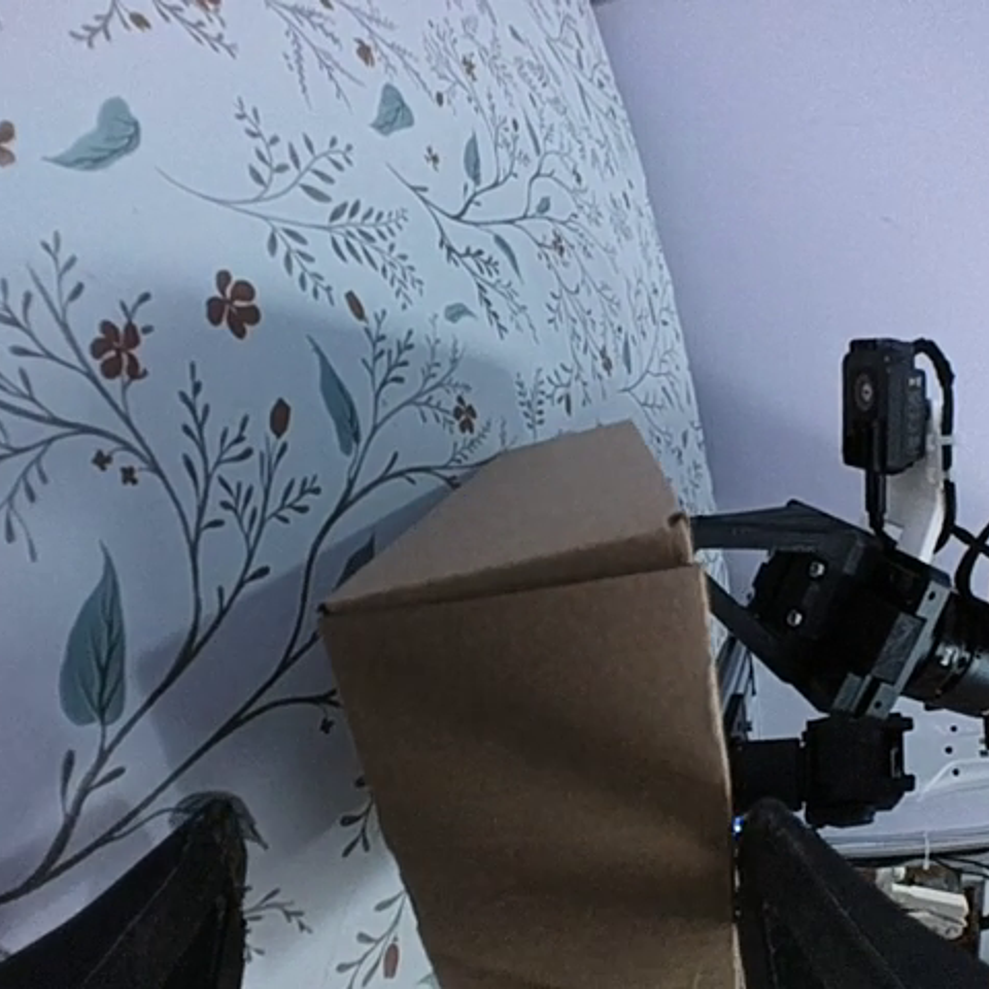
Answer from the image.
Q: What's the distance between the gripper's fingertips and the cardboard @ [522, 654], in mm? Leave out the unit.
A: 30
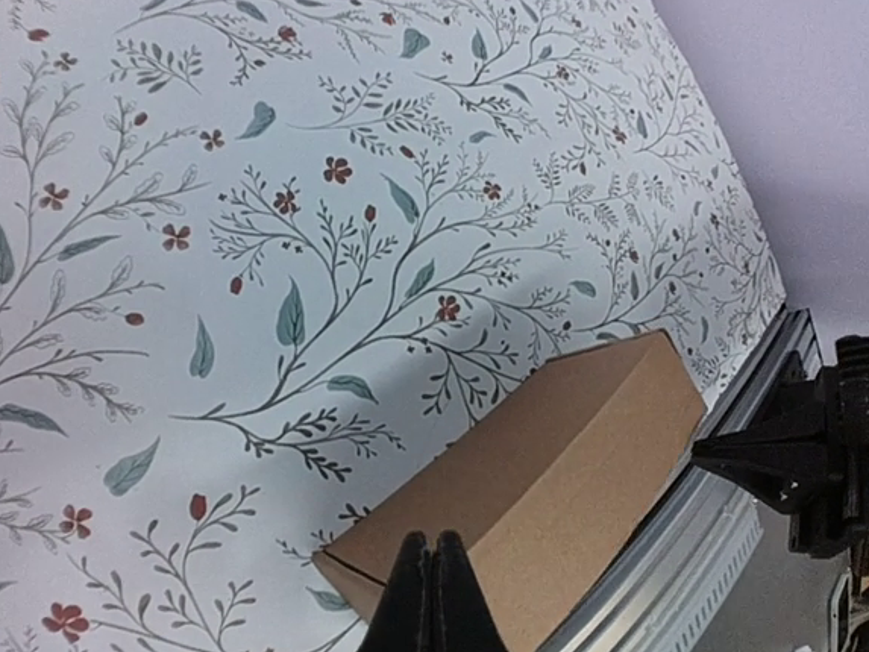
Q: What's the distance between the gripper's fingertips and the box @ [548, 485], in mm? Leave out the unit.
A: 97
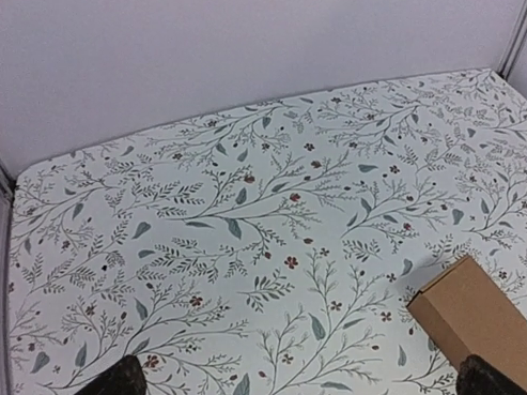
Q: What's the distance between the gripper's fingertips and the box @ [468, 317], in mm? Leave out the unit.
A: 342
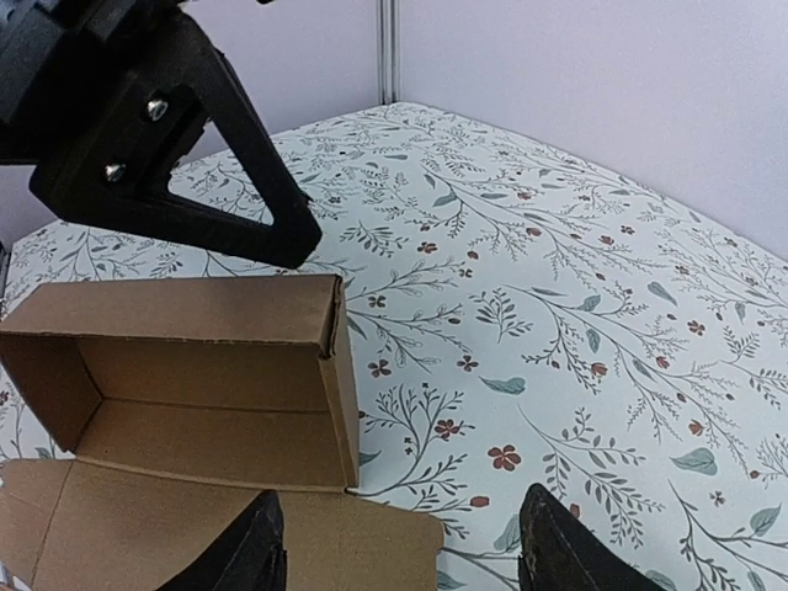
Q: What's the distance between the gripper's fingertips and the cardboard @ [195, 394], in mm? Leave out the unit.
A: 170
